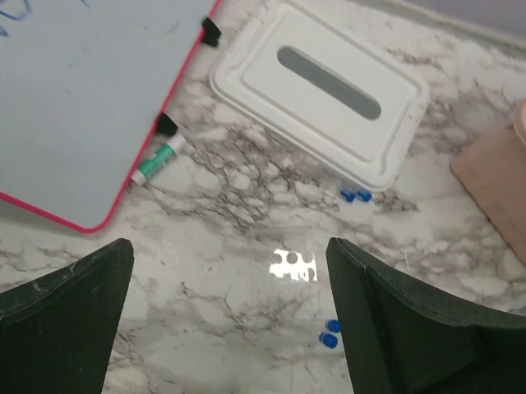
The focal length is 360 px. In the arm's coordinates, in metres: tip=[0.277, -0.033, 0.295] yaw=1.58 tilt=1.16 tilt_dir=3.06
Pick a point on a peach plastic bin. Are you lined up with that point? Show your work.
Peach plastic bin: pixel (523, 170)
Spot straight below the gripper: (191, 283)
Offset right in the picture ≈ 0.375 m
Offset up in the picture ≈ 0.127 m
Picture right, in the arm's axes = (cos(yaw), sin(yaw)) = (cos(1.58), sin(1.58)) = (-0.009, 1.000)
Picture up, in the arm's axes = (-sin(yaw), cos(yaw)) = (-1.000, -0.009)
Move = offset right * picture right + offset up * picture up = 0.375 * (-0.009, 1.000) + 0.127 * (-1.000, -0.009) = (-0.130, 0.374) m
New position = tip + move = (0.277, -0.033) + (-0.130, 0.374) = (0.147, 0.341) m
Distance to move = sqrt((-0.130)^2 + 0.374^2) = 0.396 m
Lined up (within 0.02 m)? 0.396 >= 0.02, so no
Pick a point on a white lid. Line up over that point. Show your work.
White lid: pixel (319, 85)
Spot straight below the gripper: (191, 283)
Offset right in the picture ≈ 0.167 m
Offset up in the picture ≈ 0.272 m
Picture right, in the arm's axes = (cos(yaw), sin(yaw)) = (cos(1.58), sin(1.58)) = (-0.009, 1.000)
Picture up, in the arm's axes = (-sin(yaw), cos(yaw)) = (-1.000, -0.009)
Move = offset right * picture right + offset up * picture up = 0.167 * (-0.009, 1.000) + 0.272 * (-1.000, -0.009) = (-0.274, 0.165) m
New position = tip + move = (0.277, -0.033) + (-0.274, 0.165) = (0.003, 0.132) m
Distance to move = sqrt((-0.274)^2 + 0.165^2) = 0.320 m
Already lined up (within 0.02 m)? 0.320 >= 0.02, so no
